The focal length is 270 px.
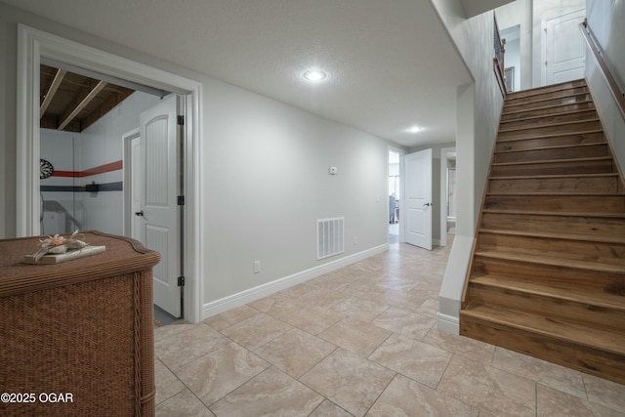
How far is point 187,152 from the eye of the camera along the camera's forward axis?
228 centimetres

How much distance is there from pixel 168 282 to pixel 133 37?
191 cm

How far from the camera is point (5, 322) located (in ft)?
1.85

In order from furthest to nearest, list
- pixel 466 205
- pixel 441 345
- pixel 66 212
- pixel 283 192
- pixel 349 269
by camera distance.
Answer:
pixel 66 212
pixel 349 269
pixel 283 192
pixel 466 205
pixel 441 345

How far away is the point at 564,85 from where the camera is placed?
14.0ft

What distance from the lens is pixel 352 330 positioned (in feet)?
7.05

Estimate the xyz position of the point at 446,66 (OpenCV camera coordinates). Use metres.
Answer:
(1.09, -1.15, 2.22)

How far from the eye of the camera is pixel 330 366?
1.70 metres

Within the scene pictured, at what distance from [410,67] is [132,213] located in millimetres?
3609

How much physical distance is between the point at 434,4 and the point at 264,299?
2708 mm

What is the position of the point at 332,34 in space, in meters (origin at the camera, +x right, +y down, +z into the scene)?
(0.13, -1.14, 1.79)

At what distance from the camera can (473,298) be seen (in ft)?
7.30

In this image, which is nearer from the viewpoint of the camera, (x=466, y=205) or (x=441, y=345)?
(x=441, y=345)

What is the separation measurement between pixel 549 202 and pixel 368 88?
2055 mm

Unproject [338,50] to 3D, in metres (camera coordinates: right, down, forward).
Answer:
(0.19, -1.15, 1.97)

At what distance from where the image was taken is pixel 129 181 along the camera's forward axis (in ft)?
11.6

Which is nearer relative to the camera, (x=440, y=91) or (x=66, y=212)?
(x=440, y=91)

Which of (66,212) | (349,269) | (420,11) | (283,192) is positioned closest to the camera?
(420,11)

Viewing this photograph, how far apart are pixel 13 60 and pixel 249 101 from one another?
1.59 metres

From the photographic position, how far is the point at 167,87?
2.17 meters

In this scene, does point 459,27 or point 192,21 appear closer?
point 192,21

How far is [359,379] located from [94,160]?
17.5ft

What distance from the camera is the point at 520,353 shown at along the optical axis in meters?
1.84
